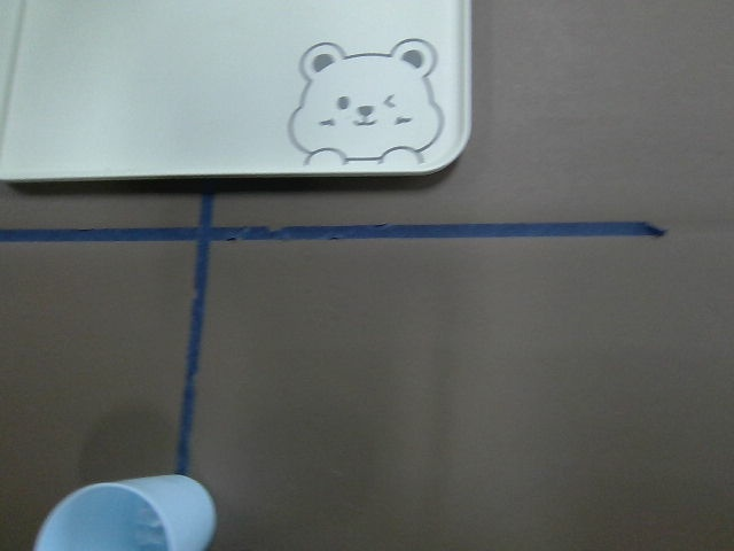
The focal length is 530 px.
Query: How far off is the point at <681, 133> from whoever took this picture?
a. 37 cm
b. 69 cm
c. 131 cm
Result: a
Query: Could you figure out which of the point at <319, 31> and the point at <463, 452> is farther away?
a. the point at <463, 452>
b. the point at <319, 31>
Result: b
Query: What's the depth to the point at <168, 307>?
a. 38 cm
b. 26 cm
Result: a
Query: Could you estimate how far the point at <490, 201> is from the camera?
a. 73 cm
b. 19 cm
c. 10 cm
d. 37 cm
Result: d
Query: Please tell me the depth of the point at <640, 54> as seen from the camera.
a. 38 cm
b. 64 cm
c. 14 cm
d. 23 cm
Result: a
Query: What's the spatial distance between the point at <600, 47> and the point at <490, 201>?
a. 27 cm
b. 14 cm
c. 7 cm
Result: b
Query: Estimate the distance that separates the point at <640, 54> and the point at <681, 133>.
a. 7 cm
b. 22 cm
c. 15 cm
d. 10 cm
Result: a
